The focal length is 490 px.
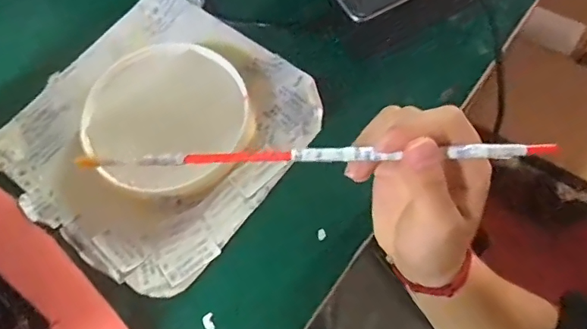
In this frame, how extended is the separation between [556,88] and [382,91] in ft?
2.136

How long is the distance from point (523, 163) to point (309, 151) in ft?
2.242

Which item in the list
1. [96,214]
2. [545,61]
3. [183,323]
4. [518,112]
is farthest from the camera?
[518,112]

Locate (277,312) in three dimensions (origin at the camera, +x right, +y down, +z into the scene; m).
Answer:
(-0.010, 0.095, 0.316)

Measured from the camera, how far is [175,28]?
395mm

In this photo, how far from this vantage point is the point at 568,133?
3.125ft

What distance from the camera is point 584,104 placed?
90.1cm

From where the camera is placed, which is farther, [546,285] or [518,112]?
[518,112]

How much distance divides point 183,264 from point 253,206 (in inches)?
2.33

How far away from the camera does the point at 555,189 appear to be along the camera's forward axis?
814mm

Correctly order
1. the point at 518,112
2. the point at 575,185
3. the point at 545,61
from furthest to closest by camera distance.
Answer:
the point at 518,112 > the point at 545,61 > the point at 575,185

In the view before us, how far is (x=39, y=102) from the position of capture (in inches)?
14.81

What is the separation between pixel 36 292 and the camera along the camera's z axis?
310 mm

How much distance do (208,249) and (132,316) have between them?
6.2 cm

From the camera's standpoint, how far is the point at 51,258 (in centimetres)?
32.2

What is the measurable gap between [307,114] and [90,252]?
178 mm

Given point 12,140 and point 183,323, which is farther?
point 12,140

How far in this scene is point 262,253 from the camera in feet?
1.071

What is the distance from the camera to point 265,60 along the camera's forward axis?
380mm

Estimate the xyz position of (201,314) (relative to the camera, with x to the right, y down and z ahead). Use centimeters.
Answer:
(-5.8, 9.4, 30.8)

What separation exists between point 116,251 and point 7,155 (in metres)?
0.118

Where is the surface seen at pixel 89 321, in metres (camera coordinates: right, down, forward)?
(-0.127, 0.098, 0.304)

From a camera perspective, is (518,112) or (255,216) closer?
(255,216)
